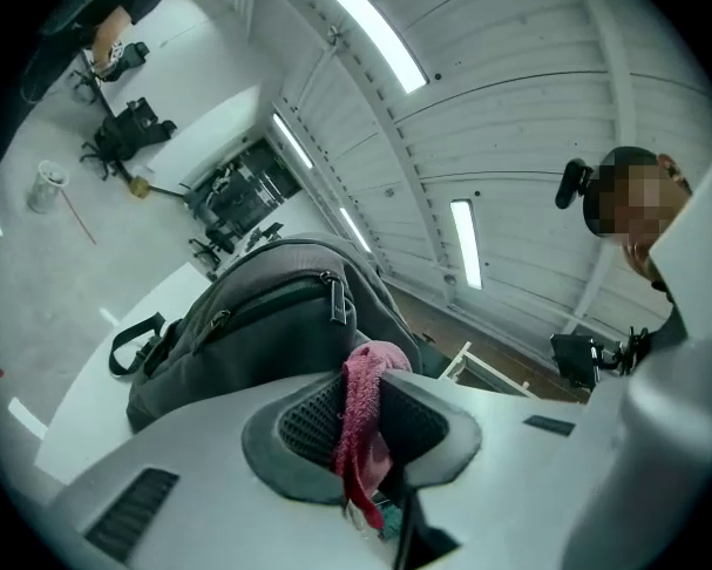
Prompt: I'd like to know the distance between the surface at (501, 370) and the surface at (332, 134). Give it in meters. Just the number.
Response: 4.744

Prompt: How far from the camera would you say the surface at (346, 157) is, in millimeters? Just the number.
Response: 2739

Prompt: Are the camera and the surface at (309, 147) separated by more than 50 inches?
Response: Yep

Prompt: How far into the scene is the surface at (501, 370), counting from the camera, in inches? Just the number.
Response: 84.0

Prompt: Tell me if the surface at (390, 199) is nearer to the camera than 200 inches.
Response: Yep

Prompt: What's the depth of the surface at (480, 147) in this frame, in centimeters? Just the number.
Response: 115.4

